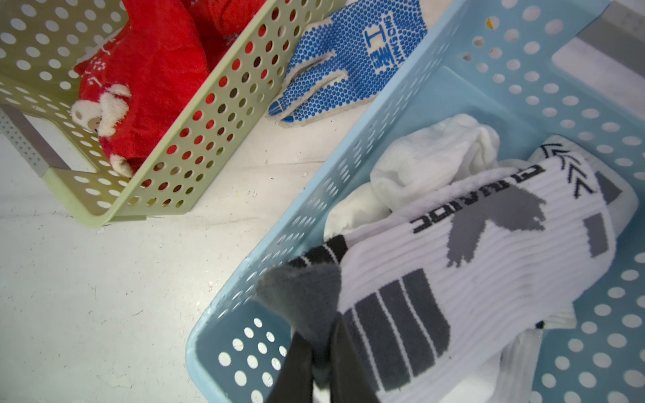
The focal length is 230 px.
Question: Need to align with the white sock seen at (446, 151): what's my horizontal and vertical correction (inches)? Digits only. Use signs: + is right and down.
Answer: +3.2, -1.8

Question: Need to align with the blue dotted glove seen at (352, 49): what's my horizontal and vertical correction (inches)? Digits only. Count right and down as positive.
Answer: +1.2, -4.3

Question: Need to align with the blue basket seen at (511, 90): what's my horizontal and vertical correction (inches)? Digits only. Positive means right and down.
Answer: +6.0, -3.1

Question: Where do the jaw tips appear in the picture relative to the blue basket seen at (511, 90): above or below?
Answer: below

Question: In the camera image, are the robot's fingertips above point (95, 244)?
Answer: no

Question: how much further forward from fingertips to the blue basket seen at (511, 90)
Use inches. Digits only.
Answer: 5.3

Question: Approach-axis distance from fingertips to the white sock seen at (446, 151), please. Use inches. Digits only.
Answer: 3.2

